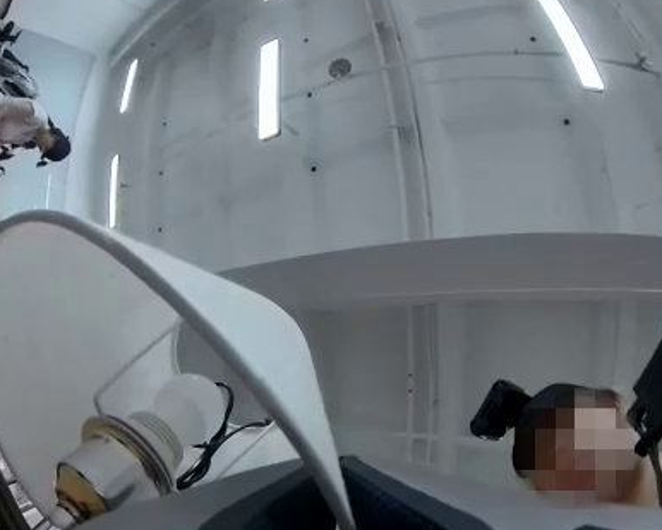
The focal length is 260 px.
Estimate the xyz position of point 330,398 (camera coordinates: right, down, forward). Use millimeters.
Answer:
(-6, 1417, 2509)

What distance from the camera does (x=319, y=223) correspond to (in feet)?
9.340

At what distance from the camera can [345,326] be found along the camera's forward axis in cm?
254.7

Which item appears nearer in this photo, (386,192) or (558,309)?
(558,309)

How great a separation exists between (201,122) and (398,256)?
4.196 meters

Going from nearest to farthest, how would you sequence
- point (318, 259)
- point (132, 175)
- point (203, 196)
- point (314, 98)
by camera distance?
point (318, 259) < point (314, 98) < point (203, 196) < point (132, 175)

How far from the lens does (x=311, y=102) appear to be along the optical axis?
303.4 centimetres

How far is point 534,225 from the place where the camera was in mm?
1965

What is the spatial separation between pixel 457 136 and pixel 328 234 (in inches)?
61.82

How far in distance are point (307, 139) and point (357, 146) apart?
0.638 m

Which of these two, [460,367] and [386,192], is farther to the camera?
[386,192]

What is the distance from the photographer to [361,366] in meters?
2.406

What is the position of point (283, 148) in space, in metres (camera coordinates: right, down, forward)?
(-0.556, -1.429, 3.134)

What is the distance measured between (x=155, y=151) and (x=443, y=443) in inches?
241.98

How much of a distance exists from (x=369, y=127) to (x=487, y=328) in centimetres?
227.5

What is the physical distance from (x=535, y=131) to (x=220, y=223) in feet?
12.059

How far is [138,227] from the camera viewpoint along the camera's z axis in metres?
4.113

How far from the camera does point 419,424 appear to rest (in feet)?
6.596

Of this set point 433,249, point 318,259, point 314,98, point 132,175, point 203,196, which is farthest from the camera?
point 132,175

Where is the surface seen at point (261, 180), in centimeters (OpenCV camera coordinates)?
(-84.6, -106.3, 322.1)

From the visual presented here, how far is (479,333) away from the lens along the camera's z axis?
2017 millimetres

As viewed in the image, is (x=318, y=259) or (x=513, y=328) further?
(x=513, y=328)

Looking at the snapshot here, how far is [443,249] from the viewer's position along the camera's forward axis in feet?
3.246
